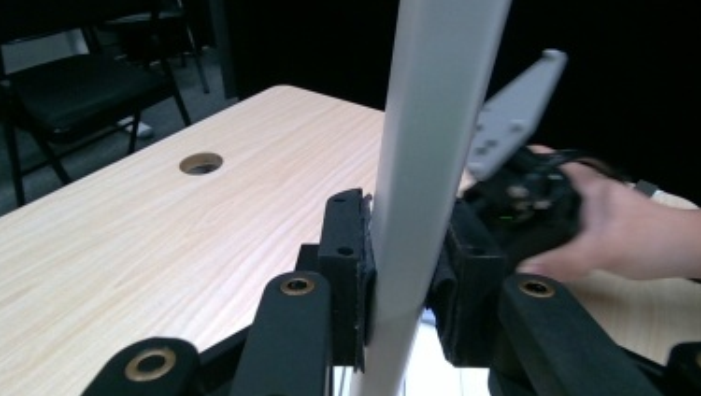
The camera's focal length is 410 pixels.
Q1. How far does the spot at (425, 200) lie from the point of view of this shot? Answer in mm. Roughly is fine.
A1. 68 mm

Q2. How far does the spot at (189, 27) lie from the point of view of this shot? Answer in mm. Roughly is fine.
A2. 2169 mm

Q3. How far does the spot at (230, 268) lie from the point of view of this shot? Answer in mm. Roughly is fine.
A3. 348 mm

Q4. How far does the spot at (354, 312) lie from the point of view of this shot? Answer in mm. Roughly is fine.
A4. 78 mm

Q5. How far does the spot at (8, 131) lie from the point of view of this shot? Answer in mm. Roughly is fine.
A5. 1076 mm

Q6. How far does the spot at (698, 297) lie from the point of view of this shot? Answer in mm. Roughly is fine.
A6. 330 mm

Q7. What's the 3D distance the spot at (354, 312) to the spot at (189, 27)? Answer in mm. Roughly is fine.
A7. 2442 mm

